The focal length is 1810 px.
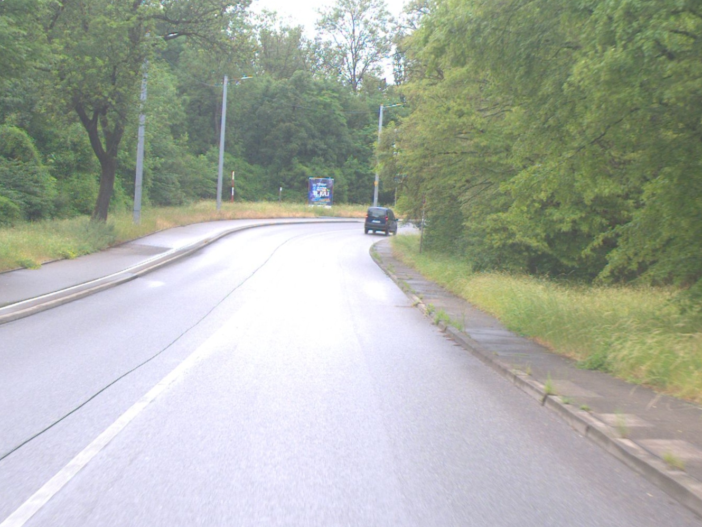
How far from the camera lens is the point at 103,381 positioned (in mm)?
19579

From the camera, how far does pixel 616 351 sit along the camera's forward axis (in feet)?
76.2

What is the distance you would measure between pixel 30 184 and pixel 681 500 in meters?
70.5

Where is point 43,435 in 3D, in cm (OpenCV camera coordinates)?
(-245, 136, 1438)

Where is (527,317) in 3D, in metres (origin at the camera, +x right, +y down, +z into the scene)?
(3.33, 1.01, 34.11)

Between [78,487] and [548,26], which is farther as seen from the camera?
[548,26]

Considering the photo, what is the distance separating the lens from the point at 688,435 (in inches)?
566

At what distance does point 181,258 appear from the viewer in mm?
59711

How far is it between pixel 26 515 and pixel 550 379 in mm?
10807

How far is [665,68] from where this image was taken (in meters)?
23.6

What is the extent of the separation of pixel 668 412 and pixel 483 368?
714cm

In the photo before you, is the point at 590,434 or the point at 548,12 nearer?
the point at 590,434

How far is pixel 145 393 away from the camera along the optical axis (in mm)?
18197

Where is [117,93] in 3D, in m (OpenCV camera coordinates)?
(-8.45, -6.11, 65.43)

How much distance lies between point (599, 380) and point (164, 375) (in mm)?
4961

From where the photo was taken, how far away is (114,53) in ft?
215

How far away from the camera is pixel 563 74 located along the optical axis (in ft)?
90.4

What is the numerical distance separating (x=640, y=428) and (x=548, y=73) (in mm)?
14088

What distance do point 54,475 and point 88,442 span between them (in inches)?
78.7

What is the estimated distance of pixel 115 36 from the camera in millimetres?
65341

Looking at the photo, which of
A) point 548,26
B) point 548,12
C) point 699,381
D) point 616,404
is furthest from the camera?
point 548,26

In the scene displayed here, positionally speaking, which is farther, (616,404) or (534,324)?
(534,324)

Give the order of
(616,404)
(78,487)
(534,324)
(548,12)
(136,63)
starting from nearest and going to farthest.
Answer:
(78,487)
(616,404)
(548,12)
(534,324)
(136,63)
